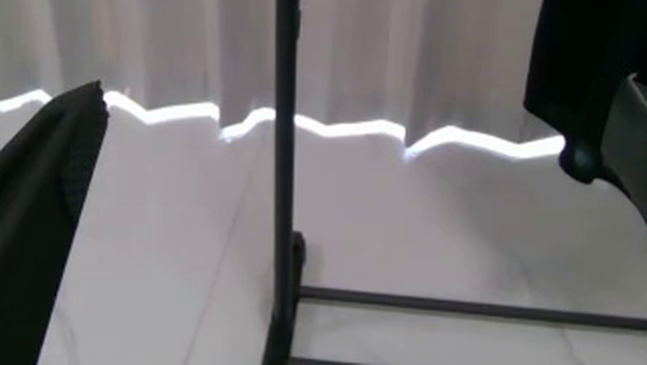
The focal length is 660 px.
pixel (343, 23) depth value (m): 1.38
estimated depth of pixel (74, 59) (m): 1.47
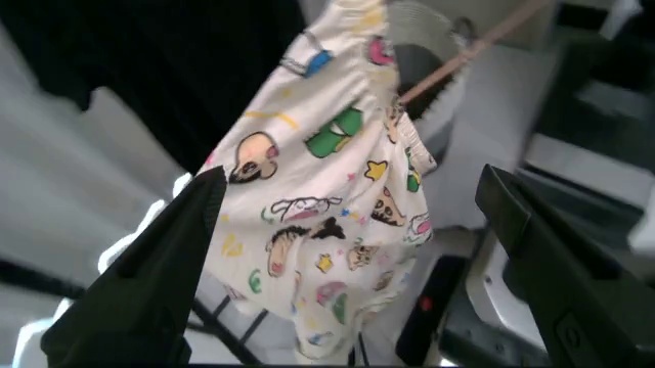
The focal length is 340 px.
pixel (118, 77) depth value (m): 0.59
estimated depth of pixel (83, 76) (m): 0.58
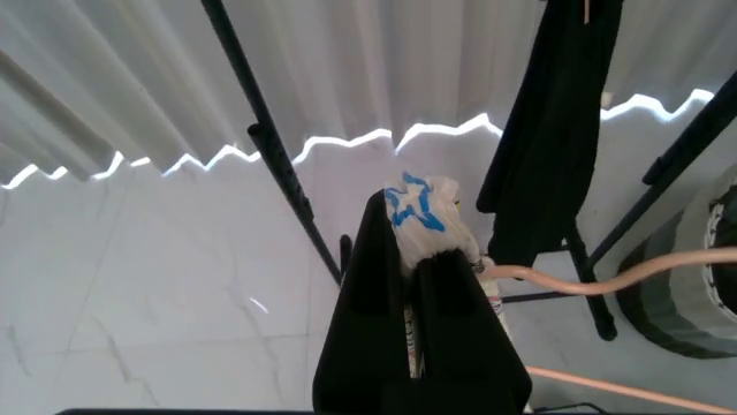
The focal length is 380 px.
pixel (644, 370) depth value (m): 1.00
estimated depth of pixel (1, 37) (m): 1.04
